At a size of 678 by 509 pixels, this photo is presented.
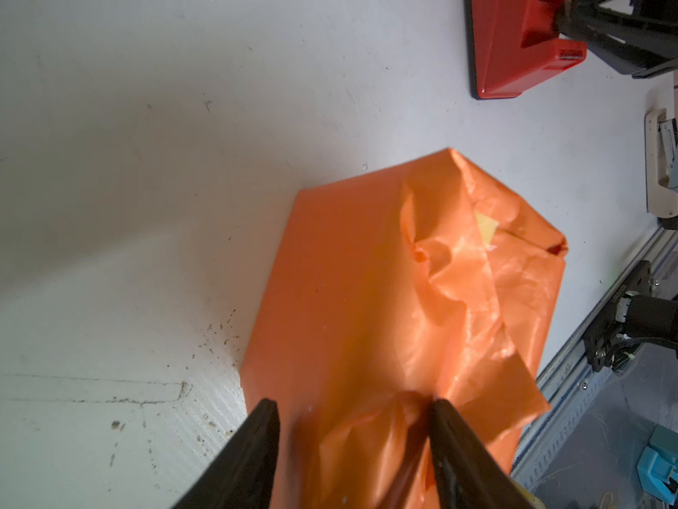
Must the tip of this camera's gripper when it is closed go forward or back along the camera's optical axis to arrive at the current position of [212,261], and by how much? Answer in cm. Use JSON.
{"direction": "forward", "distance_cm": 8.4}

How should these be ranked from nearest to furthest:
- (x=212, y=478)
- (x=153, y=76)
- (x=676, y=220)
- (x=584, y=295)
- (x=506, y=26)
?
(x=212, y=478) → (x=153, y=76) → (x=506, y=26) → (x=584, y=295) → (x=676, y=220)

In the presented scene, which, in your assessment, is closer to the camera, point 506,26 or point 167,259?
point 167,259

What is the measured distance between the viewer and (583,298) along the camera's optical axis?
1.240 feet

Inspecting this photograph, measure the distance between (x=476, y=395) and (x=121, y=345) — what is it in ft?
0.593

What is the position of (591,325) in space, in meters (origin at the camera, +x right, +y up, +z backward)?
(0.365, -0.095, -0.389)

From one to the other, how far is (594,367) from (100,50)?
0.611m

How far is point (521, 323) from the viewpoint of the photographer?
0.099 m

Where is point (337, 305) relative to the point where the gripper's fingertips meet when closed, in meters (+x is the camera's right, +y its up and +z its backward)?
(-0.005, 0.035, -0.001)

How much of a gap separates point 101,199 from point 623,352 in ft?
2.219

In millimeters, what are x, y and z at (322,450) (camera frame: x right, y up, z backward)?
(-4, -49, -76)

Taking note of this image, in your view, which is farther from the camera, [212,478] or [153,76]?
[153,76]

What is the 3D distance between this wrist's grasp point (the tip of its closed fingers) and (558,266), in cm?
9.2

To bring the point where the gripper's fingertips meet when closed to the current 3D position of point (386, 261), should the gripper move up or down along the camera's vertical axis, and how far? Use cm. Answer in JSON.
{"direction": "up", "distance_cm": 4.9}

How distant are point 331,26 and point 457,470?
9.17 inches

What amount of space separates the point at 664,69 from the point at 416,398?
306 millimetres

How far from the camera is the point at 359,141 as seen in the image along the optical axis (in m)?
0.210

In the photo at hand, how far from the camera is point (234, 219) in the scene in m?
0.181

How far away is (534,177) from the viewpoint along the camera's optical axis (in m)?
0.302

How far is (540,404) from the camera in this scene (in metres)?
0.088

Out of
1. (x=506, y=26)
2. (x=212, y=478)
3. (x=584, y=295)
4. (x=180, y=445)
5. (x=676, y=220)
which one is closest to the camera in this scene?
(x=212, y=478)

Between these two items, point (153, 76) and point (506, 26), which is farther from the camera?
point (506, 26)

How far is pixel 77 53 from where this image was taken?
144 millimetres

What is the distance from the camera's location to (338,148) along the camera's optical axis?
204 millimetres

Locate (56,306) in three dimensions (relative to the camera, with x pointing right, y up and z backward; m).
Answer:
(-0.142, -0.025, -0.151)

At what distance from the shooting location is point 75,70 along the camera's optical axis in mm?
144

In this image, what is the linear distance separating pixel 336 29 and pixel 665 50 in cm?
22.8
